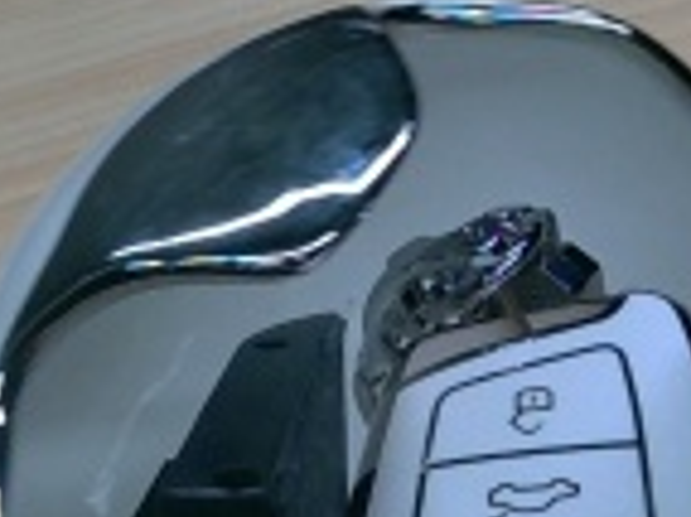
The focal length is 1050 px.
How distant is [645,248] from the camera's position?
159mm

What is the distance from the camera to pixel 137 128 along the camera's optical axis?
0.374 ft

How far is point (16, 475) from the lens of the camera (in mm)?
102

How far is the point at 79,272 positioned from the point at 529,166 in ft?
0.24

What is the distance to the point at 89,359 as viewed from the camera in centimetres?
10.5

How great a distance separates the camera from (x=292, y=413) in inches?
3.30

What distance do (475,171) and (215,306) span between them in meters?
0.06

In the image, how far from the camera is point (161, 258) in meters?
0.10

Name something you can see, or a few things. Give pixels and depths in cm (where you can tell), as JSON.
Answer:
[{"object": "metal key ring", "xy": [471, 272]}, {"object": "shiny chrome dish", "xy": [244, 176], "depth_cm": 10.9}]

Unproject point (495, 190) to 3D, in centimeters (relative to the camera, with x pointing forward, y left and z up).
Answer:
(15.2, -2.2, 1.0)

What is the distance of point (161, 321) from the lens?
0.10m

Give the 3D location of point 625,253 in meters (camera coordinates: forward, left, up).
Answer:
(0.160, -0.043, 0.001)

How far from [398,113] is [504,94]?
36 millimetres

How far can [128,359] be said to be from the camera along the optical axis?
105mm
